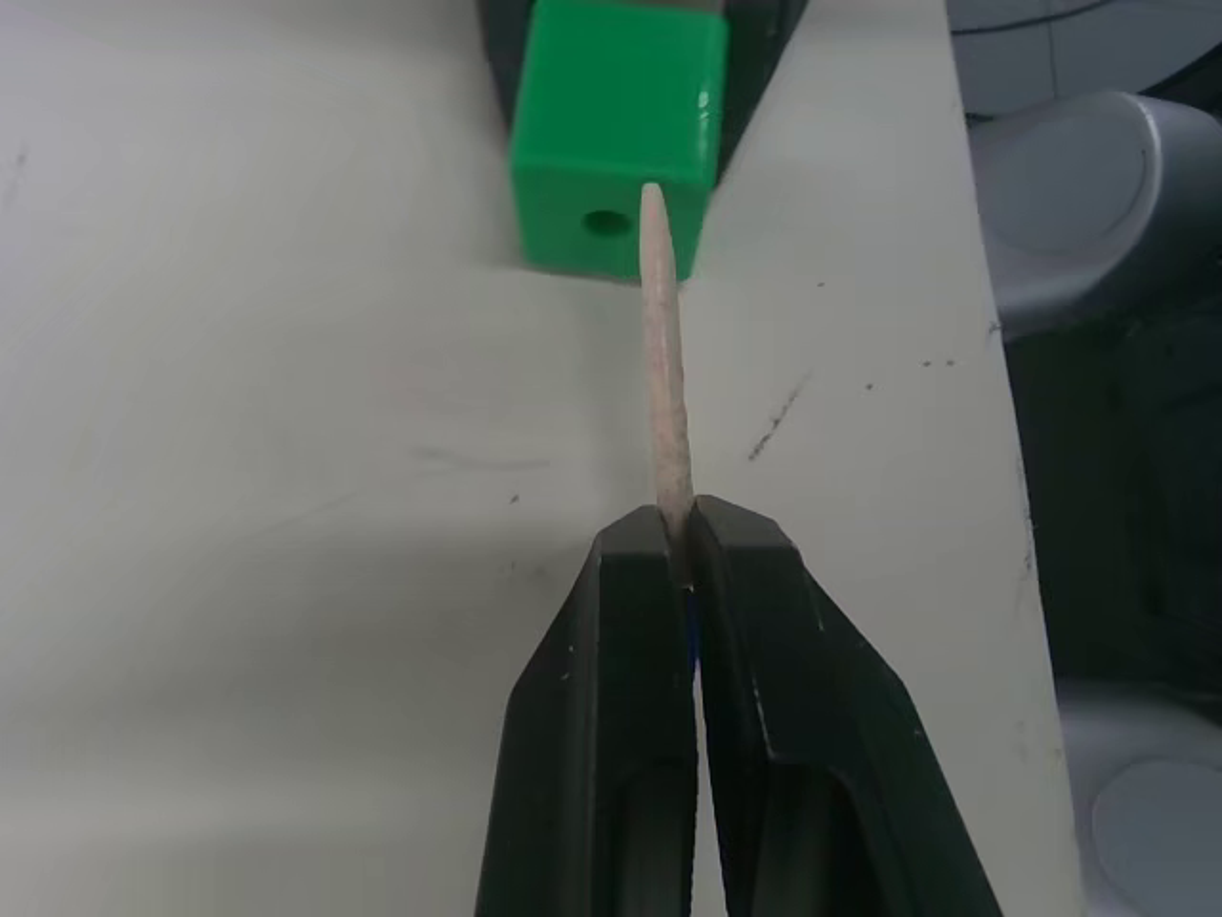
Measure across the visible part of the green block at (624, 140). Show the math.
Actual size ≈ 2.8 cm
Edge pixels: (514, 129), (717, 150)
Size in the image = √((717 − 514)² + (150 − 129)²) = 204 px
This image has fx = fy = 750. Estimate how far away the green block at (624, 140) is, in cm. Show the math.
Distance = focal length × actual size / size in the image = 750 × 2.8 / 204 = 10.3 cm
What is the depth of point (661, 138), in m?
0.10
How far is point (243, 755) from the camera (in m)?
0.11
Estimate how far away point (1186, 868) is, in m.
0.23
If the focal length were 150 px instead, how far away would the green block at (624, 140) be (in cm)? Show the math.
Distance = focal length × actual size / size in the image = 150 × 2.8 / 204 = 2.1 cm
